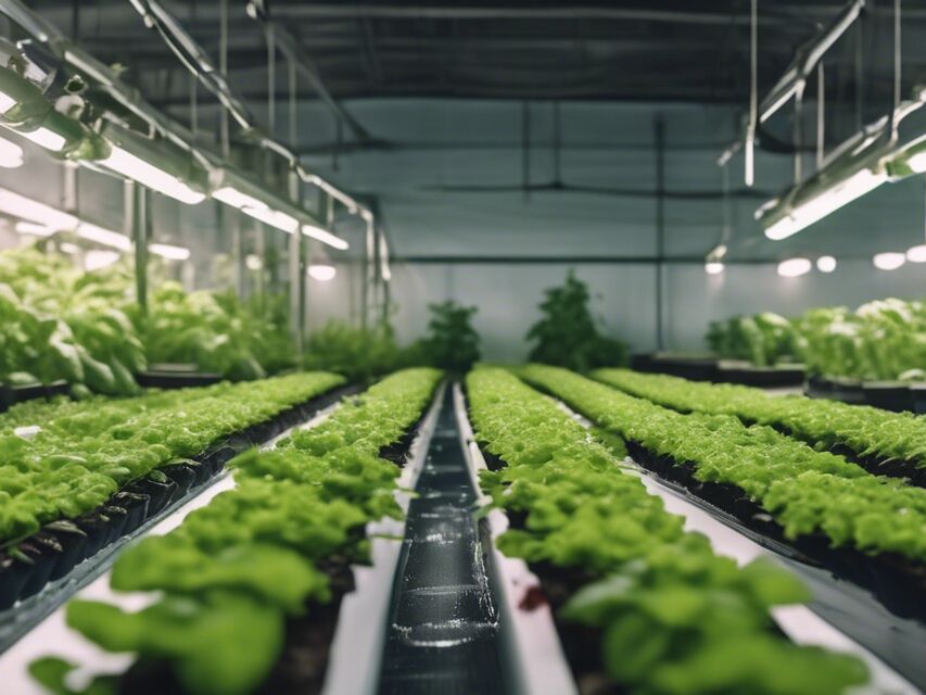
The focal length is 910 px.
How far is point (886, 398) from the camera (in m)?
4.555
